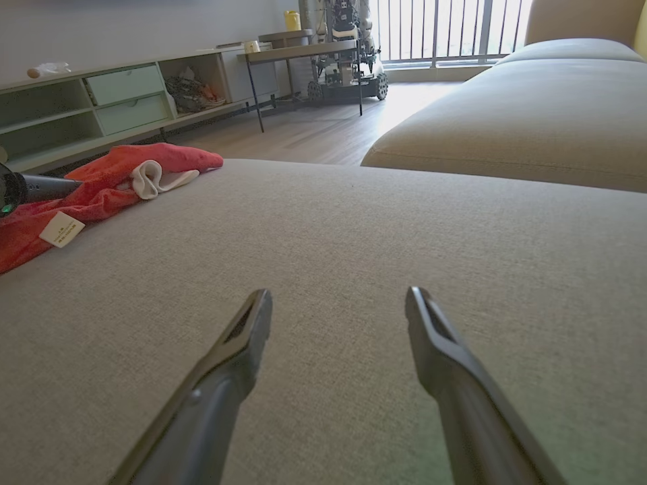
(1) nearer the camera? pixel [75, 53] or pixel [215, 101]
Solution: pixel [75, 53]
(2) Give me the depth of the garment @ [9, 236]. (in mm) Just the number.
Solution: 263
